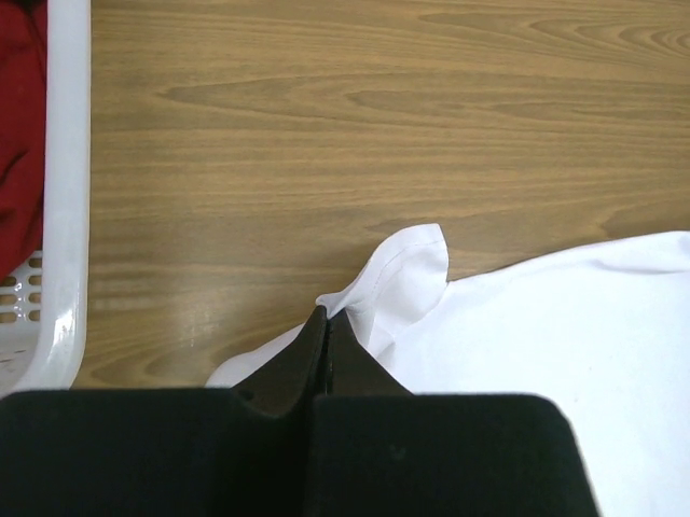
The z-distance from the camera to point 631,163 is 14 inches.
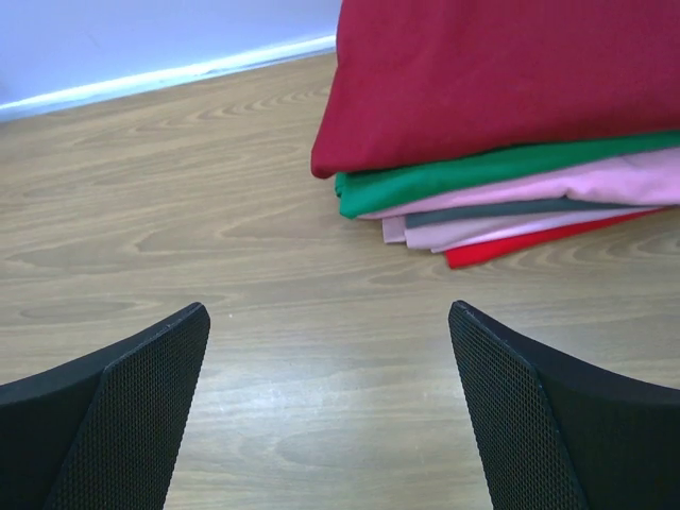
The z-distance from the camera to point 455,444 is 13 inches.
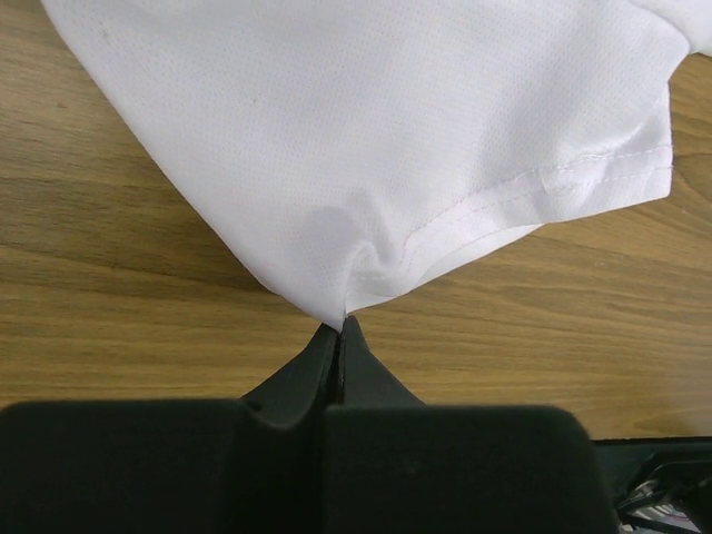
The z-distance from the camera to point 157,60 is 4 inches.
